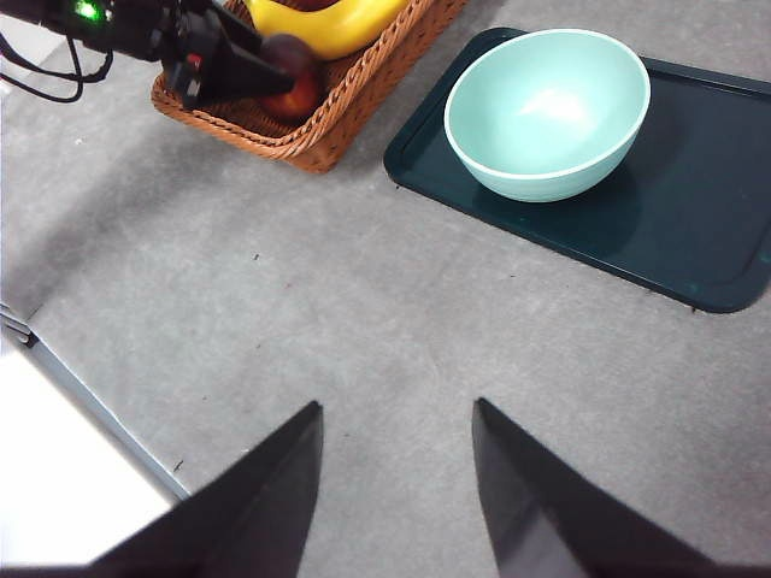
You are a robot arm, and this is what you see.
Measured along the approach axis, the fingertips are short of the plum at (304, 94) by 35 centimetres.
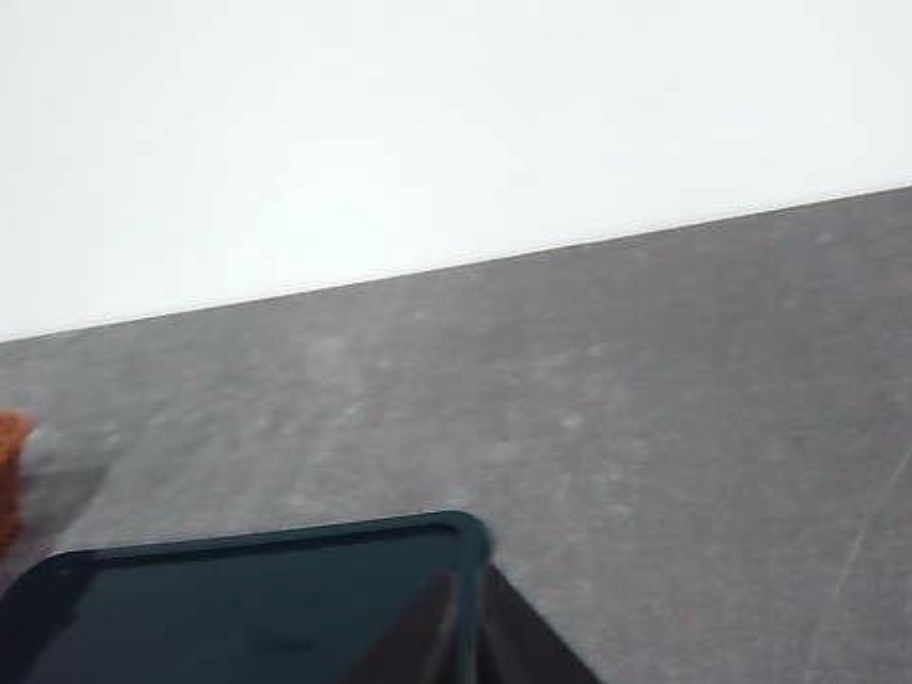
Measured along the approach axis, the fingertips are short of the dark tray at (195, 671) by 23 centimetres.
